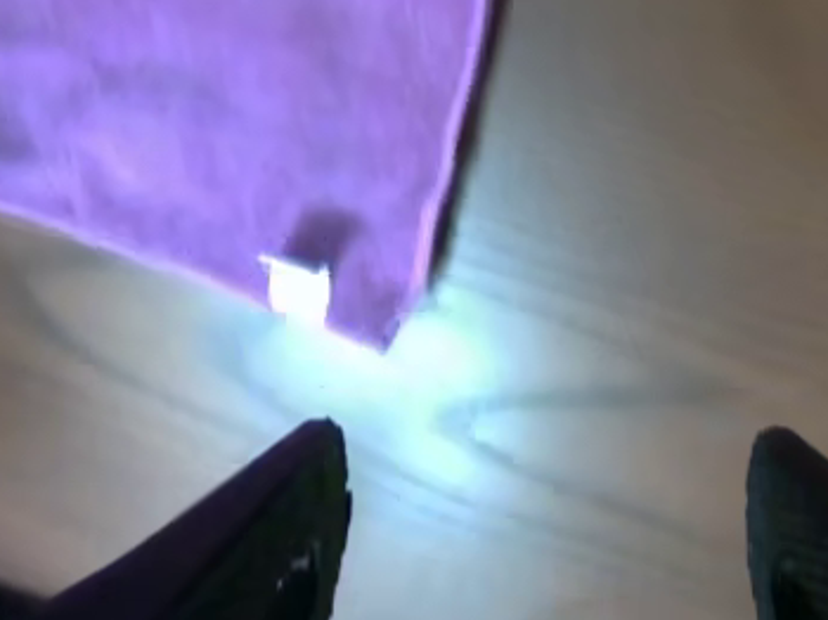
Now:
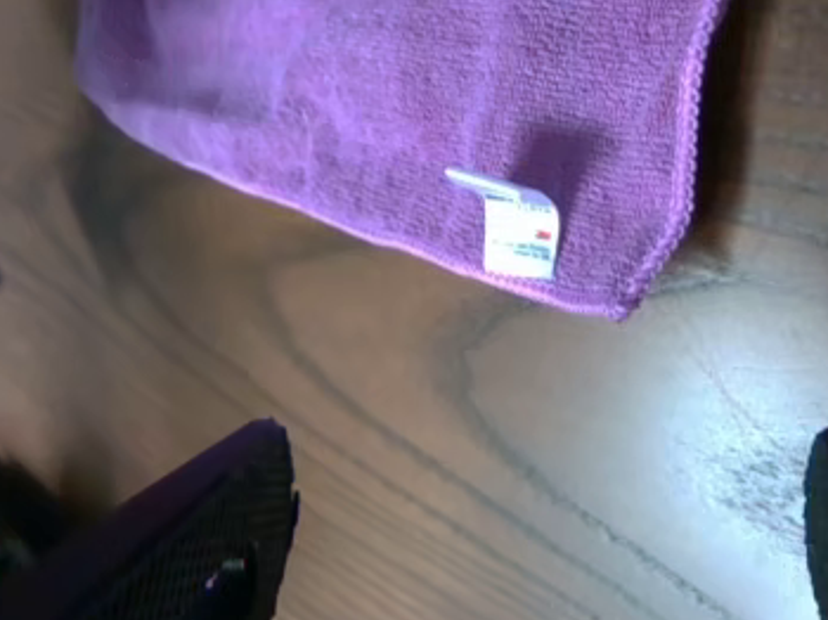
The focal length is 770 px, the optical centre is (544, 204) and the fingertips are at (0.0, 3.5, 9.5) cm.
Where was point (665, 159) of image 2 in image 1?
[408, 248]
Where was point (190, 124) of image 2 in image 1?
out of view
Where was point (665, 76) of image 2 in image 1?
[408, 194]
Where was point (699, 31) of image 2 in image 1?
[436, 179]
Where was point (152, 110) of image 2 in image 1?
out of view
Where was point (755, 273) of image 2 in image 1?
[455, 310]
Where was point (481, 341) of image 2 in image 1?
[257, 340]
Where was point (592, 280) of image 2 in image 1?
[358, 323]
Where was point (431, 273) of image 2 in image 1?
[211, 292]
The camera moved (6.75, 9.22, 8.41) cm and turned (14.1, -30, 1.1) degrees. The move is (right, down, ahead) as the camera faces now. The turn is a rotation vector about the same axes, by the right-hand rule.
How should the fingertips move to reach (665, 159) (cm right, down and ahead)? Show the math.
In image 1: (408, 248)
Lens distortion: small
Without the rotation = (408, 248) rotated by (-14.1, 30, -1.1) degrees = (833, 455)
Shift in y = 455 − 159 = 296 px
Pixels from centre = 455 − 204 = 251 px
Depth = (focal length × move down − pixels from centre × move ahead) / shift = (770 × 9.22 − 251 × 8.41) / 296 = (7099.4 − 2110.91) / 296 = 4988.49 / 296 = 16.9 cm
Right of the camera = (x − centre x) × depth / focal length = (665 − 544) × 16.9 / 770 = 2.7 cm
Down from the camera = (y − centre y) × depth / focal length = (159 − 204) × 16.9 / 770 = -1.0 cm
Offset = (right, down, depth) − fingertips = (2.7, -1.0, 16.9) − (0.0, 3.5, 9.5) = (2.7, -4.5, 7.4) cm
Between the fingers? no
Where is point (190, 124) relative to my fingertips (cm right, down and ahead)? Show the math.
In image 1: out of view, so can't triangulate
Depth ≈ 27.4 cm
Right of the camera = (x − centre x) × depth / focal length = (190 − 544) × 27.4 / 770 = -12.6 cm
Down from the camera = (y − centre y) × depth / focal length = (124 − 204) × 27.4 / 770 = -2.8 cm
Offset = (right, down, depth) − fingertips = (-12.6, -2.8, 27.4) − (0.0, 3.5, 9.5) = (-12.6, -6.3, 17.9) cm
Between the fingers? no
